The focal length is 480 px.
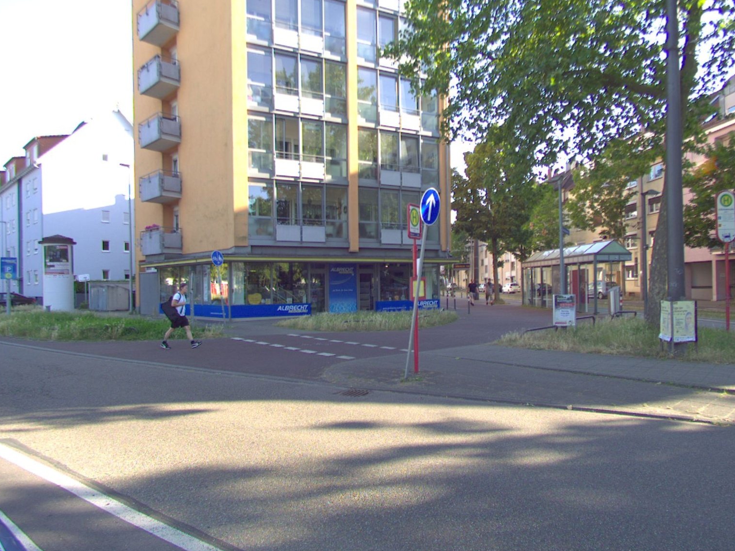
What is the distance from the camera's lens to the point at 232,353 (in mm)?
11935

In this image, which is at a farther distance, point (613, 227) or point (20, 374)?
point (613, 227)

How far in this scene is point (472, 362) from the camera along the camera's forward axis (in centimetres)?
1024

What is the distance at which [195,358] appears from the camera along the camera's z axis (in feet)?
36.4

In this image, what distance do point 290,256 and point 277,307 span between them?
2.43 meters

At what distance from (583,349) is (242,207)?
14.0m

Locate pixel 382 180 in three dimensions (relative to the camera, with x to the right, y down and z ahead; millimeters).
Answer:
(714, -4339, 22726)

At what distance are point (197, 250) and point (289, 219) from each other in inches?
186

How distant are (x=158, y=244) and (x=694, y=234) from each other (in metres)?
30.9

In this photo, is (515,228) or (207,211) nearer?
(207,211)

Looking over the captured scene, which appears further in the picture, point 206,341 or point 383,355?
point 206,341

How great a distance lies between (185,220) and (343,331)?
38.7 feet

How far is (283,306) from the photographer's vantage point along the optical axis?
21.6 metres

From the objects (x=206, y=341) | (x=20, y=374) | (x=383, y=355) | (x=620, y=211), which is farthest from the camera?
(x=620, y=211)

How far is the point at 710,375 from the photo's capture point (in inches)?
321

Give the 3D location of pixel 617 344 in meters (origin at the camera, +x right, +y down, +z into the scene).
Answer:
(5.91, 1.59, 11.39)

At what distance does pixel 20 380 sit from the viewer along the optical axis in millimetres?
8475

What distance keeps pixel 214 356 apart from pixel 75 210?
4069cm

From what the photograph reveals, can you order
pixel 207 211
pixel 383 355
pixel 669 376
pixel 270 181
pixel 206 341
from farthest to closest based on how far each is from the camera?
pixel 207 211 > pixel 270 181 > pixel 206 341 > pixel 383 355 > pixel 669 376

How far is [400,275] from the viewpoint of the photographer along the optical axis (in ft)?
92.9

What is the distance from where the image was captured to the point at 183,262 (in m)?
21.7

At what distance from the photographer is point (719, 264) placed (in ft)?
113

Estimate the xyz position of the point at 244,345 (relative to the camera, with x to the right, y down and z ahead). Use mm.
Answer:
(-3404, 1899, 13372)
